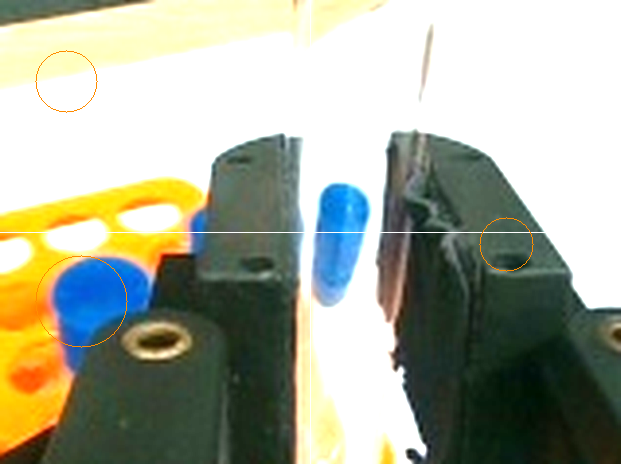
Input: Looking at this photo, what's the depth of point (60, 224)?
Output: 243 millimetres
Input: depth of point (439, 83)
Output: 426 millimetres
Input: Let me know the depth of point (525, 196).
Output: 362 millimetres
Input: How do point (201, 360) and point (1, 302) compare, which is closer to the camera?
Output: point (201, 360)
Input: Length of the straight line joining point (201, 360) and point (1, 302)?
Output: 168 millimetres
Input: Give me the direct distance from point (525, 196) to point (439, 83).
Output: 91 millimetres
